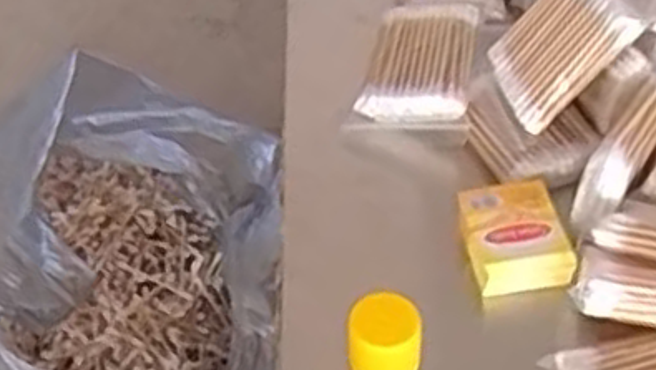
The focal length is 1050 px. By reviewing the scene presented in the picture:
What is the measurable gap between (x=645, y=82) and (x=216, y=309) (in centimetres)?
50.7

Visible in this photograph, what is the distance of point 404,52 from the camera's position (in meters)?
0.561

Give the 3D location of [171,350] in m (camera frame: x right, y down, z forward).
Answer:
(-0.131, 0.139, 0.877)

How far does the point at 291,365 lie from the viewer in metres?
0.456

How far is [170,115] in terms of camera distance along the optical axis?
3.443ft

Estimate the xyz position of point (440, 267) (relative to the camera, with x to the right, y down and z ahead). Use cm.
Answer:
(5.2, 3.8, 49.5)

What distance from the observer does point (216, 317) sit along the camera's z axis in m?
0.914

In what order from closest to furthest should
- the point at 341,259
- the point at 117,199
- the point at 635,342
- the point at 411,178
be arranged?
the point at 635,342 < the point at 341,259 < the point at 411,178 < the point at 117,199

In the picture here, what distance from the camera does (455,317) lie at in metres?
0.484

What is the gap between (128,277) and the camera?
0.901 m

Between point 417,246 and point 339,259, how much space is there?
0.039m

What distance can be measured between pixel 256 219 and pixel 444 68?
433 mm

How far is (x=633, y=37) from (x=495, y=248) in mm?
113

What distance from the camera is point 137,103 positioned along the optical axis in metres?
1.060

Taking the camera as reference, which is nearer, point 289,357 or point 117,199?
point 289,357

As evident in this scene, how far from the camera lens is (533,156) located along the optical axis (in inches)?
20.05

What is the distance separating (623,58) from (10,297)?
0.505 metres

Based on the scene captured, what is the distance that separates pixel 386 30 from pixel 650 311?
0.215 metres

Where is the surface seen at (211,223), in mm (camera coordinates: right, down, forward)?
(-105, 34, 943)

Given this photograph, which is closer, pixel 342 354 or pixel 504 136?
pixel 342 354

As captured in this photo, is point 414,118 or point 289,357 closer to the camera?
point 289,357

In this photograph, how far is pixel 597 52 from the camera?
1.619ft

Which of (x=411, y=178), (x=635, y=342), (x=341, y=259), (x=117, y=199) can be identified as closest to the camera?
(x=635, y=342)
